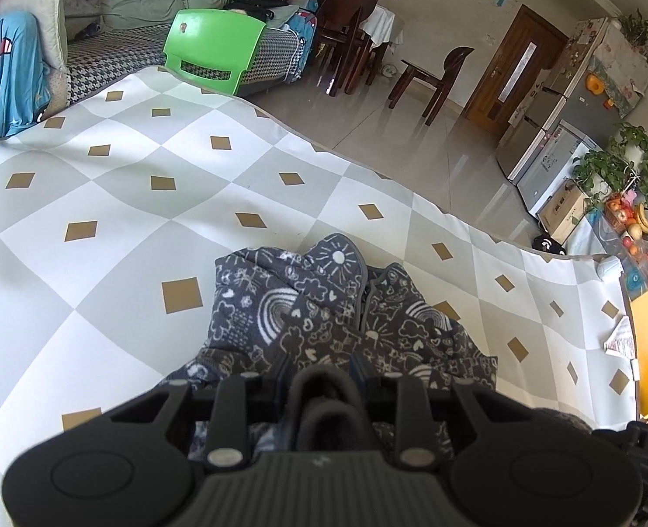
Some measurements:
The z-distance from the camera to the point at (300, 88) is 6 ft.
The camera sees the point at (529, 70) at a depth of 10 ft.
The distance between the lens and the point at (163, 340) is 1 ft.
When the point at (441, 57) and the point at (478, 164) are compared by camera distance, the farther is the point at (441, 57).
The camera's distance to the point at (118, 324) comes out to 1 ft.
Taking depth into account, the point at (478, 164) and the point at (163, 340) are 9 ft apart.
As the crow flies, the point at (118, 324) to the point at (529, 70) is 16 ft.
